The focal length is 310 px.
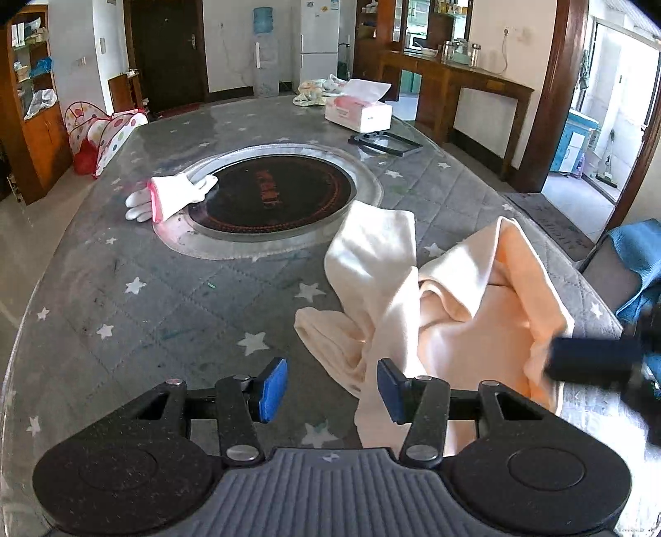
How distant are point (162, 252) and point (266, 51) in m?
4.117

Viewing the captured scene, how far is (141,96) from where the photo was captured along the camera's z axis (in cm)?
270.2

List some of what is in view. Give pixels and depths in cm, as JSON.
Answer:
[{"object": "crumpled cream-and-peach cloth garment", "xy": [413, 298], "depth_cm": 19.1}, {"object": "grey star-print table", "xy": [165, 298], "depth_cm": 26.3}]

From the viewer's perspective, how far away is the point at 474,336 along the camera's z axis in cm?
22.0

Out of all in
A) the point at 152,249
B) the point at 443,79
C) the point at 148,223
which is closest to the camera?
the point at 152,249

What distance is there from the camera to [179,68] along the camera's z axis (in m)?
2.890

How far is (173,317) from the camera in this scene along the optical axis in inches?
9.80

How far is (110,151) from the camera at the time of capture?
191.4 cm

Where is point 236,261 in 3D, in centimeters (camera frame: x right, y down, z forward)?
(-9.8, -3.0, 30.0)

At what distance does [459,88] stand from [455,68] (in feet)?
3.411

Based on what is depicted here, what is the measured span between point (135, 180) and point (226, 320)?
0.393 meters

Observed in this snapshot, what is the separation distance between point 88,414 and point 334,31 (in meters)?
4.218

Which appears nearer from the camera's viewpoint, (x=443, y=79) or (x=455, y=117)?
(x=443, y=79)

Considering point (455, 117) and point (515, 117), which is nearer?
point (515, 117)

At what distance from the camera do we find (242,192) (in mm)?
400

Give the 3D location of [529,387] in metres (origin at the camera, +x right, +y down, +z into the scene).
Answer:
(0.151, 0.075, 0.192)

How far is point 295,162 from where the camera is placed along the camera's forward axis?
18.36 inches

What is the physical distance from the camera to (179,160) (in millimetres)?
486
